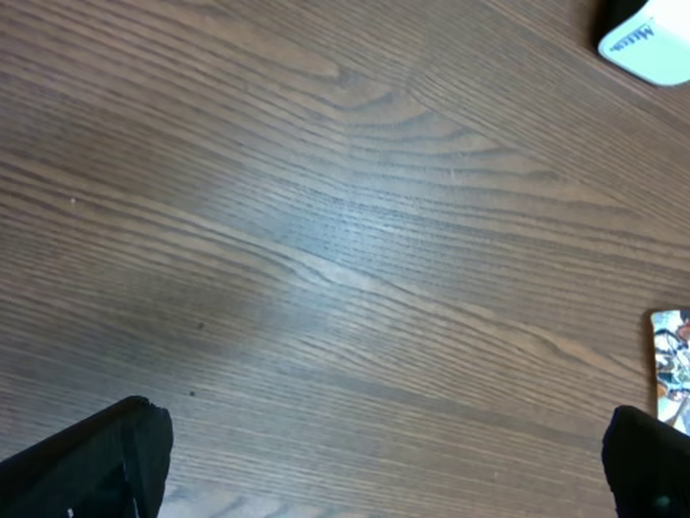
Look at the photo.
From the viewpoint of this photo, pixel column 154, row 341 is 286 millimetres away.
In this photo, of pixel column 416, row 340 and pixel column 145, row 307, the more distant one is pixel column 416, row 340.
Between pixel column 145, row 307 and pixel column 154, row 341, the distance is 21 millimetres.
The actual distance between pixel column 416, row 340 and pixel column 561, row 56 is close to 244 millimetres.
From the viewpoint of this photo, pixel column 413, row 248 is 325 millimetres away.
